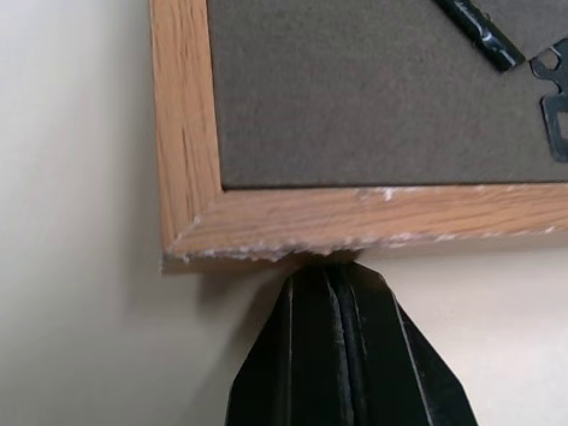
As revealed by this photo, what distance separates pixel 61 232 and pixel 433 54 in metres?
0.08

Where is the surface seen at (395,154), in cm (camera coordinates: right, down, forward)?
(1.9, -1.0, 8.3)

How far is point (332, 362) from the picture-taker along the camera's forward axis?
0.207 feet

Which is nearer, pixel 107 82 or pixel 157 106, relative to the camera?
pixel 157 106

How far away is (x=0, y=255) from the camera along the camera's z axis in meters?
0.09

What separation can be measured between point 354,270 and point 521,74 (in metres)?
0.06

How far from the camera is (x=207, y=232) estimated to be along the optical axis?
2.69 inches

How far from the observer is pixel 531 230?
0.08 m

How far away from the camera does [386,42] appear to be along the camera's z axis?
0.09 meters

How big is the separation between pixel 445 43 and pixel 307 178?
0.146 ft

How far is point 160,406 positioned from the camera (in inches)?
3.53

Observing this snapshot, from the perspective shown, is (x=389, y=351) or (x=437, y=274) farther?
(x=437, y=274)

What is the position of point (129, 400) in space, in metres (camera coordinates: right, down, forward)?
(-0.029, 0.035, 0.089)

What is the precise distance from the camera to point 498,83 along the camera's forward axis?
0.10 m

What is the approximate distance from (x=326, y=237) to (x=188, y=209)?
2.1cm

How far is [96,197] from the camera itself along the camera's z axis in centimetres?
10.1

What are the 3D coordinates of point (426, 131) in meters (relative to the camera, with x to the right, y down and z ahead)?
(0.026, -0.015, 0.087)

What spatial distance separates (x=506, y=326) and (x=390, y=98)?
5.7cm

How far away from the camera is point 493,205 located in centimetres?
8.0

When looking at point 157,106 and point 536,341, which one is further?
point 536,341
